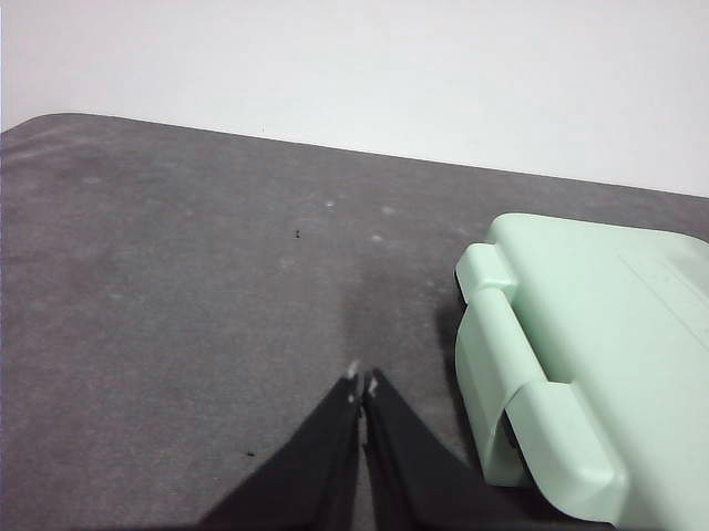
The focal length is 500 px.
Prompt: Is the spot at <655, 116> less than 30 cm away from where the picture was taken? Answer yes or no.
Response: No

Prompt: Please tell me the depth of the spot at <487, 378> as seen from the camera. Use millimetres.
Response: 247 mm

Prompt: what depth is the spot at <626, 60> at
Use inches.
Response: 26.1 in

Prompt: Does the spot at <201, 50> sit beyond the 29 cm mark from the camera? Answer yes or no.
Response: Yes

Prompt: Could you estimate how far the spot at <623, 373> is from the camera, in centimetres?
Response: 21.1 cm

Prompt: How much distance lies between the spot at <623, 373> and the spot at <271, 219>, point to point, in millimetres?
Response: 346 mm

